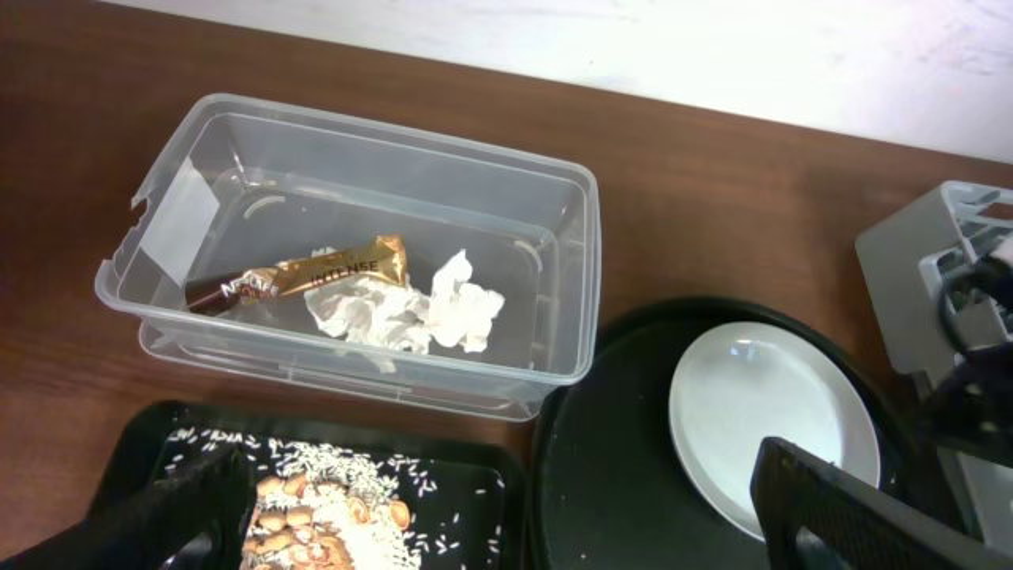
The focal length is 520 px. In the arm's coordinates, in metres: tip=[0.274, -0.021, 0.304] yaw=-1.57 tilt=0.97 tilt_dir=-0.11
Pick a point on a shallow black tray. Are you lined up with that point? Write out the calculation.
Shallow black tray: at (466, 466)
Where the gripper would land if lowered vertically: (433, 543)
Error right in the image ~ 0.021 m
Error up in the image ~ 0.054 m
Image right, in the arm's axes = (cos(yaw), sin(yaw)) = (cos(-1.57), sin(-1.57)) = (0.001, -1.000)
Image up, in the arm's axes = (-sin(yaw), cos(yaw)) = (1.000, 0.001)
Move = error right * image right + error up * image up = 0.021 * (0.001, -1.000) + 0.054 * (1.000, 0.001) = (0.054, -0.021) m
New position = tip + move = (0.274, -0.021) + (0.054, -0.021) = (0.328, -0.042) m
Length of the move = sqrt(0.054**2 + (-0.021)**2) = 0.058 m
Lined up (within 0.02 m)? 0.058 >= 0.02, so no
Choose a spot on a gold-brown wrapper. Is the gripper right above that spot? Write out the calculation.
Gold-brown wrapper: at (377, 260)
Where the gripper would land if lowered vertically: (433, 543)
Error right in the image ~ -0.061 m
Error up in the image ~ 0.197 m
Image right, in the arm's axes = (cos(yaw), sin(yaw)) = (cos(-1.57), sin(-1.57)) = (0.001, -1.000)
Image up, in the arm's axes = (-sin(yaw), cos(yaw)) = (1.000, 0.001)
Move = error right * image right + error up * image up = -0.061 * (0.001, -1.000) + 0.197 * (1.000, 0.001) = (0.197, 0.061) m
New position = tip + move = (0.274, -0.021) + (0.197, 0.061) = (0.471, 0.040) m
Length of the move = sqrt(0.197**2 + 0.061**2) = 0.206 m
Lined up (within 0.02 m)? 0.206 >= 0.02, so no
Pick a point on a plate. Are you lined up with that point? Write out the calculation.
Plate: at (757, 385)
Where the gripper would land if lowered vertically: (433, 543)
Error right in the image ~ 0.282 m
Error up in the image ~ 0.131 m
Image right, in the arm's axes = (cos(yaw), sin(yaw)) = (cos(-1.57), sin(-1.57)) = (0.001, -1.000)
Image up, in the arm's axes = (-sin(yaw), cos(yaw)) = (1.000, 0.001)
Move = error right * image right + error up * image up = 0.282 * (0.001, -1.000) + 0.131 * (1.000, 0.001) = (0.131, -0.282) m
New position = tip + move = (0.274, -0.021) + (0.131, -0.282) = (0.405, -0.303) m
Length of the move = sqrt(0.131**2 + (-0.282)**2) = 0.311 m
Lined up (within 0.02 m)? 0.311 >= 0.02, so no
